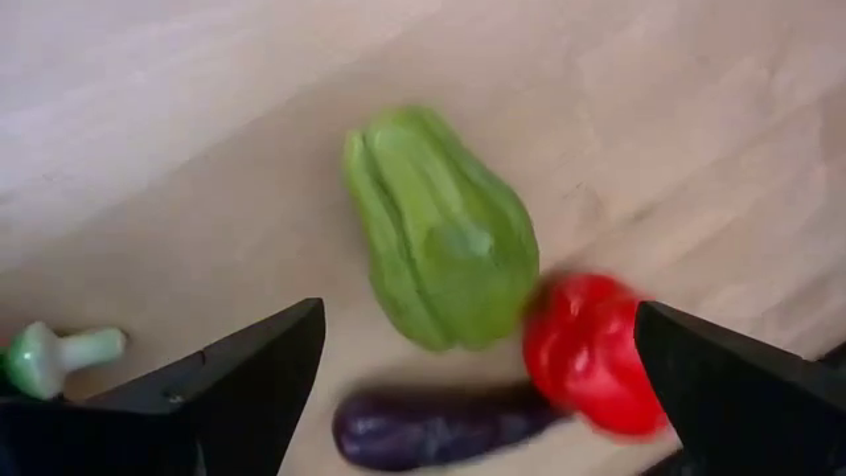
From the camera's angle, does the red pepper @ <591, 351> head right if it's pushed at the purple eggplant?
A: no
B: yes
A
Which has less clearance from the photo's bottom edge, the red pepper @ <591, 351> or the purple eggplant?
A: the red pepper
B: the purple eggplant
B
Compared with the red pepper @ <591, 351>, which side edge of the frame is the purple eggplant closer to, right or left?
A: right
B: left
B
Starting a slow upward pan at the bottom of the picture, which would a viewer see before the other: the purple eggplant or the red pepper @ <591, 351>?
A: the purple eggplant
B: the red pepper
A
